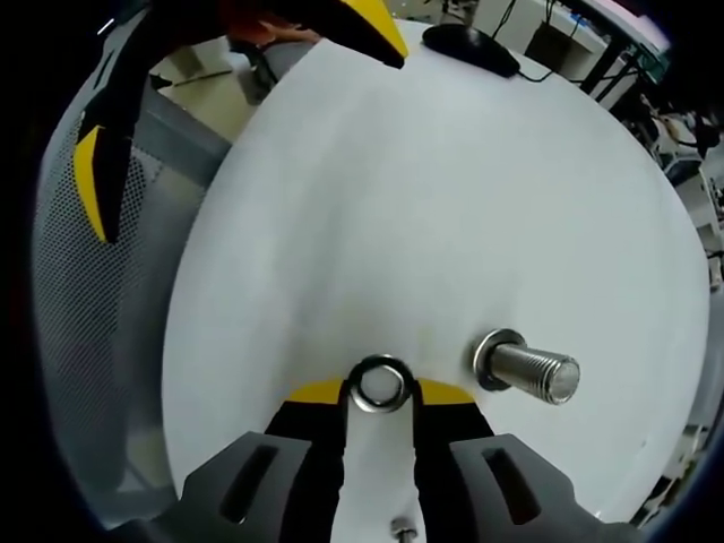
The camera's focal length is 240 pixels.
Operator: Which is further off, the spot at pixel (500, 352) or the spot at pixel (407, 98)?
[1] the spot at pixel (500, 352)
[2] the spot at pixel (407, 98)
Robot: [2]
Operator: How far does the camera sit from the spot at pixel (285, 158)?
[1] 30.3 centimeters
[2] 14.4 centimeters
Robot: [2]
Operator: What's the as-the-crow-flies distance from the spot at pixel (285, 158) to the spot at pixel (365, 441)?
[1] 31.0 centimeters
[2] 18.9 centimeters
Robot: [2]
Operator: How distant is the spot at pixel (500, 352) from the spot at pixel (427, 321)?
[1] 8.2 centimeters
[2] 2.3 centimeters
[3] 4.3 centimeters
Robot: [3]
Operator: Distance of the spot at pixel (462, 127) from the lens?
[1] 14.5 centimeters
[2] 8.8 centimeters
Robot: [1]
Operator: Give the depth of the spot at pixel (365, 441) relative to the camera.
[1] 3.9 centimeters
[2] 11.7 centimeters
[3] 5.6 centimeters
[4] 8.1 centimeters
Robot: [2]
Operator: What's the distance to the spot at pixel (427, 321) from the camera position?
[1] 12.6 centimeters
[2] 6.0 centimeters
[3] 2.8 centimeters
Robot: [1]
